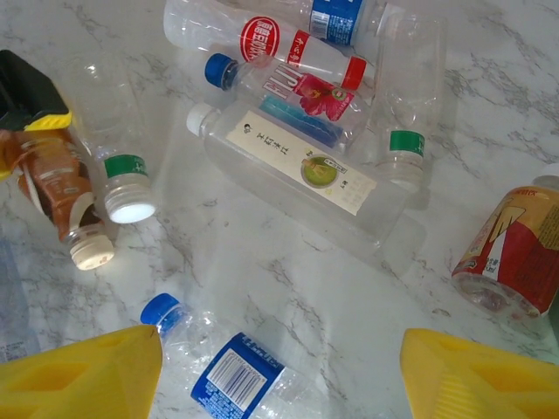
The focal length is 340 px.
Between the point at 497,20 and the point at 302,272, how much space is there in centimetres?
36.1

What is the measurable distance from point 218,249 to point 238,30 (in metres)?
0.21

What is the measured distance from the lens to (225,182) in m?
0.33

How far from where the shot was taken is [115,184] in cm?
28.9

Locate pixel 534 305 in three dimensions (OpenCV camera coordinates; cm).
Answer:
(17.4, 6.3, 23.3)

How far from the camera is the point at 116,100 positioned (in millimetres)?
371

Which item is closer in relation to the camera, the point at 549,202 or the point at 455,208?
the point at 549,202

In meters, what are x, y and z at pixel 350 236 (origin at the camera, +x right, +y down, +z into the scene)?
(0.057, 0.020, 0.273)

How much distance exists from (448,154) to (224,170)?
0.22 m

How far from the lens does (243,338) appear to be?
0.25 metres

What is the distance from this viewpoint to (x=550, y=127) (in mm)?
337

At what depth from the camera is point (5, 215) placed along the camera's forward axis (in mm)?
332

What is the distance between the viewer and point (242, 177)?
1.060 feet

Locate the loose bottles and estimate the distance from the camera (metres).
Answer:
(288, 166), 0.272 metres

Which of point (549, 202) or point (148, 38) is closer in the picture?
point (549, 202)

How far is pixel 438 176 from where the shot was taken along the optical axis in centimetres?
32.6

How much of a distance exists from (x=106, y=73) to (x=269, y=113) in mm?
215

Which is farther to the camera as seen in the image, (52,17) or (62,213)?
(52,17)
